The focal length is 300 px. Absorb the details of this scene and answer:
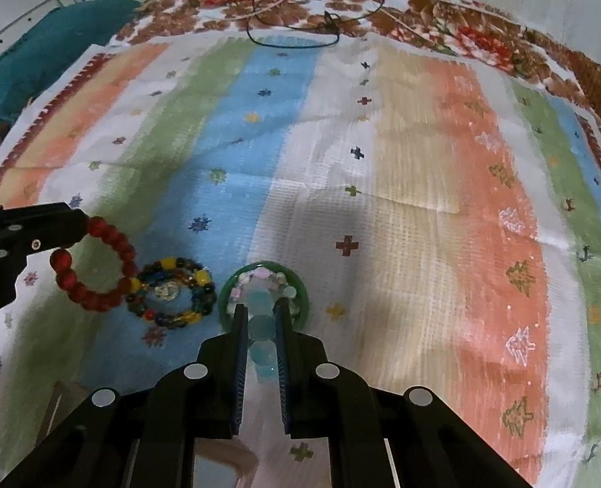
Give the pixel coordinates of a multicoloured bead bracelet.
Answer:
(173, 291)

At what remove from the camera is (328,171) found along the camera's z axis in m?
0.302

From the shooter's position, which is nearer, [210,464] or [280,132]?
[210,464]

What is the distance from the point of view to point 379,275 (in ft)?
0.804

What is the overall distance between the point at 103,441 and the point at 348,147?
0.328 meters

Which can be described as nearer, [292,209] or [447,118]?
[292,209]

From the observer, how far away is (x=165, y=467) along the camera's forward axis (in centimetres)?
4.3

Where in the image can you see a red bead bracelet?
(95, 271)

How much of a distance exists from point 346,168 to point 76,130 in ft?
1.463

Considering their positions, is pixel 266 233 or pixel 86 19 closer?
pixel 266 233

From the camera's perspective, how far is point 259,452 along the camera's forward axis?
177mm

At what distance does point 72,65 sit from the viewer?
0.503m

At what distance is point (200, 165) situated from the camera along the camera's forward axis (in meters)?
0.316

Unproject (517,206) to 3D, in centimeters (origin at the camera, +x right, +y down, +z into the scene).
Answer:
(25.9, -4.3, 28.5)

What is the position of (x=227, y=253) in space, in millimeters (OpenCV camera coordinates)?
(-65, 8, 261)

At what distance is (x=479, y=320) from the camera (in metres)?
0.224

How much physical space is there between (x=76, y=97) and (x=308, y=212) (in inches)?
22.82

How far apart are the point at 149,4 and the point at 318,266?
983 mm

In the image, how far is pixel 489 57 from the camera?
472 mm
